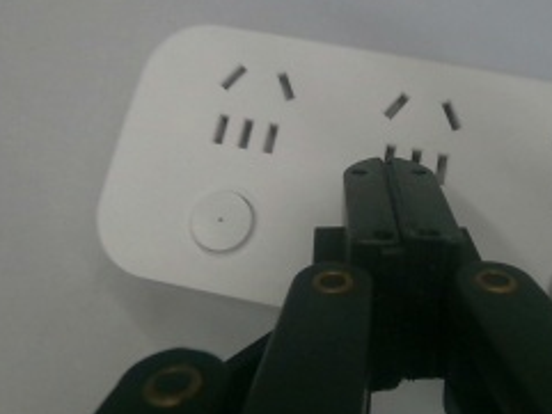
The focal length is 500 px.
### Can you tell how far the round button seen at [223, 216] is from the camera (centimetres)? No need to be exact.
12 centimetres

